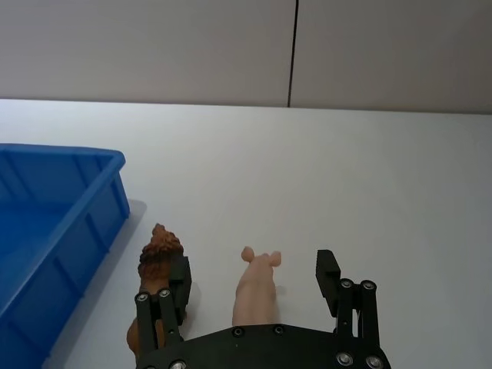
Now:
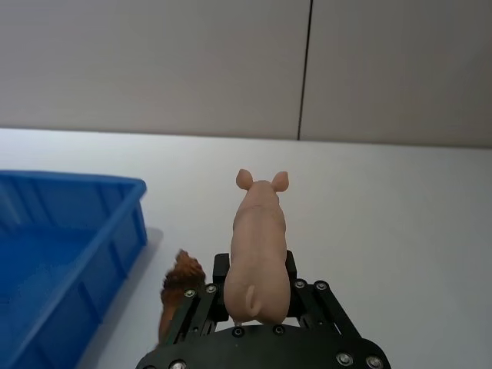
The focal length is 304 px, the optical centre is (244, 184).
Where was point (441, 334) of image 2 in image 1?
[421, 302]
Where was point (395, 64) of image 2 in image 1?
[391, 25]
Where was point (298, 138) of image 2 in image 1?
[288, 105]
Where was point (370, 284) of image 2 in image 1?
[355, 254]
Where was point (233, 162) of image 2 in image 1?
[220, 131]
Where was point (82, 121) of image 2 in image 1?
[62, 89]
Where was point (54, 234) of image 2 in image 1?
[34, 208]
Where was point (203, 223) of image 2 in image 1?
[187, 194]
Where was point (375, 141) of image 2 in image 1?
[368, 108]
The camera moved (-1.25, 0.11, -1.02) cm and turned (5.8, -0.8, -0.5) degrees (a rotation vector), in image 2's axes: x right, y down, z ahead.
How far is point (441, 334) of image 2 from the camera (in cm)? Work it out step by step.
Same point in image 1: (421, 302)
Lens distortion: small
With the camera's turn undone = (421, 302) rotated by (-5.8, 0.8, 0.5) degrees = (434, 342)
Shift in y = 342 − 334 = 8 px, too small to triangulate
Estimated depth ≈ 25.0 cm
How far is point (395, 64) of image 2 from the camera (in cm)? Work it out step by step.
Same point in image 1: (391, 25)
Lens distortion: small
With the camera's turn undone = (391, 25) rotated by (-5.8, 0.8, 0.5) degrees = (391, 63)
Shift in x = 391 − 395 = -4 px, too small to triangulate
Estimated depth ≈ 48.0 cm
